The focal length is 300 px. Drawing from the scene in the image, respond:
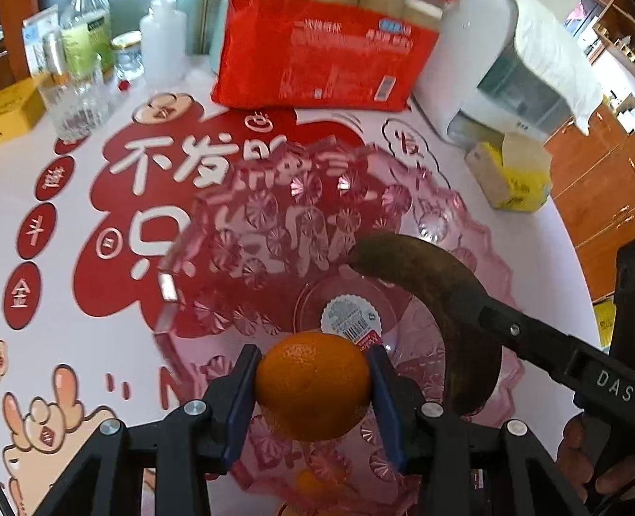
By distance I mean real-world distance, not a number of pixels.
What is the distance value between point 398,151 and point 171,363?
35.9cm

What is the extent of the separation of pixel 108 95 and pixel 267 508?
1.616 feet

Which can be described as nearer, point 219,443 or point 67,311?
point 219,443

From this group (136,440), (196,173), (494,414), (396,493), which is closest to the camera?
(136,440)

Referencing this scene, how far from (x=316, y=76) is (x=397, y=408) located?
348mm

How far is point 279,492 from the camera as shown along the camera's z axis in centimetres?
11.2

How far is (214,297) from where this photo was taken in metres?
0.174

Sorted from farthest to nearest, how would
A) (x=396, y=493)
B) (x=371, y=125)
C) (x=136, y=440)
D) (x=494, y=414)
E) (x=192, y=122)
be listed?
(x=371, y=125) → (x=192, y=122) → (x=494, y=414) → (x=396, y=493) → (x=136, y=440)

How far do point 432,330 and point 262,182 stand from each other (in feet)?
0.623

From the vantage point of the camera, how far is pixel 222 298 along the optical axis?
0.594 ft

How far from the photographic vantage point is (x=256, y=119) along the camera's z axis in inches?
12.69

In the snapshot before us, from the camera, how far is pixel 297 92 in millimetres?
317

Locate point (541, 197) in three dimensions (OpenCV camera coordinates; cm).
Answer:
(36.5, -10.5, 37.1)

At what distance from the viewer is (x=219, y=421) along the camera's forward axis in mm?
69

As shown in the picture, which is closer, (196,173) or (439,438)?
(439,438)

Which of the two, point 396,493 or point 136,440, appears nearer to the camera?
point 136,440

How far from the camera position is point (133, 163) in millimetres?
251

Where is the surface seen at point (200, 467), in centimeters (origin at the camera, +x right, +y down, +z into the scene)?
(-2.9, 5.2, 5.6)

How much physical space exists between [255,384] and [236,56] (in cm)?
31.5

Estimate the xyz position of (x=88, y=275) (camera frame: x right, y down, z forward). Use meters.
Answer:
(-0.191, 0.011, 0.192)

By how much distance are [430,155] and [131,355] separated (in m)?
0.429

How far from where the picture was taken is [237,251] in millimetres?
200

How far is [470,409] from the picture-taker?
5.47 inches
